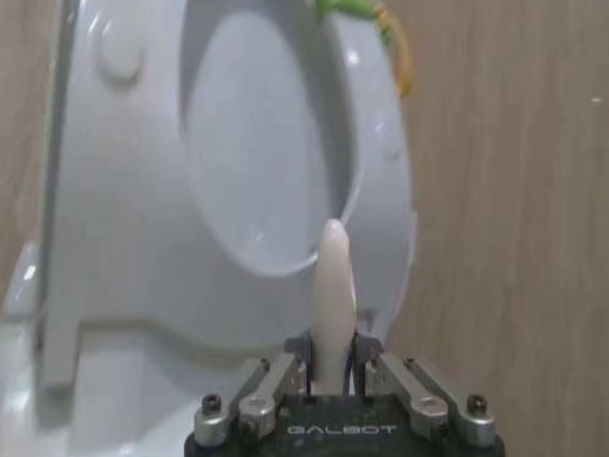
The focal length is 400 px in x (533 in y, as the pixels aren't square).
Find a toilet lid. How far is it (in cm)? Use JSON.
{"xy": [224, 123], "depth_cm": 44.8}
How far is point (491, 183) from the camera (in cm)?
73.7
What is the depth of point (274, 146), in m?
0.478
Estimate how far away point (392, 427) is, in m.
0.126
